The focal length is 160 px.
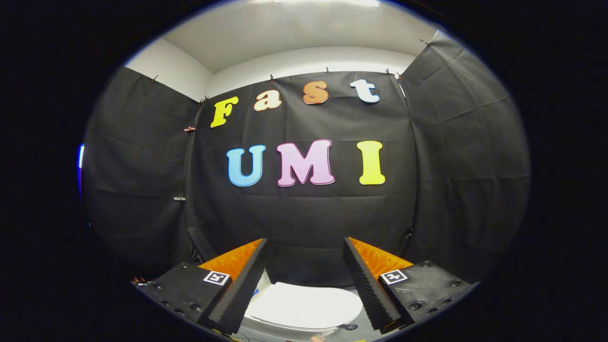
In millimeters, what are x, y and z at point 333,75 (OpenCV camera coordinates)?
(213, -997, 1039)

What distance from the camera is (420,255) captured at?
65.2 centimetres

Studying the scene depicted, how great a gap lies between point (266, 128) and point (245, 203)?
63.0 centimetres

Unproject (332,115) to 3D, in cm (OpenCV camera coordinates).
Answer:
(16.2, -47.6, 96.2)

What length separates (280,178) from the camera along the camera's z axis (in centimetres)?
95.4

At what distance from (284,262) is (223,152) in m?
1.038

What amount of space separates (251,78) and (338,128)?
1212 mm

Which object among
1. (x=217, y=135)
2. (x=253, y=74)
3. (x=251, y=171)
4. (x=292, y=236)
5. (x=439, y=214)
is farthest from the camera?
(x=253, y=74)

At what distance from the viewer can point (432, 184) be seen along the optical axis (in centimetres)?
68.0

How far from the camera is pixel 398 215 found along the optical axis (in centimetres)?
79.0

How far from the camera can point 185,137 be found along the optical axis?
115.1 cm

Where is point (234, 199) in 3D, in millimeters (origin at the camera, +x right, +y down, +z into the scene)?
(-522, 177, 1008)

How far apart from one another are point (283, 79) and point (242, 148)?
2.699 ft

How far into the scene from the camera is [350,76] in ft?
3.291

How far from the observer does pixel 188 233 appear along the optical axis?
1.014m

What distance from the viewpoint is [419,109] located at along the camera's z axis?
0.728m

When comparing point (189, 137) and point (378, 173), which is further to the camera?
point (189, 137)

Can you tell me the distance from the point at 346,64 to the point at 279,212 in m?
1.584

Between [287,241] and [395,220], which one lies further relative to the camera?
[287,241]

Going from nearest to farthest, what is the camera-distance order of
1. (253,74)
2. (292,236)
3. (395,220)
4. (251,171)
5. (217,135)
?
(395,220) → (292,236) → (251,171) → (217,135) → (253,74)

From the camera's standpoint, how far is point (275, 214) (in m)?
0.933

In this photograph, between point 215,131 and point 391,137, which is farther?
point 215,131

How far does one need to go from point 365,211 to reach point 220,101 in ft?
5.620
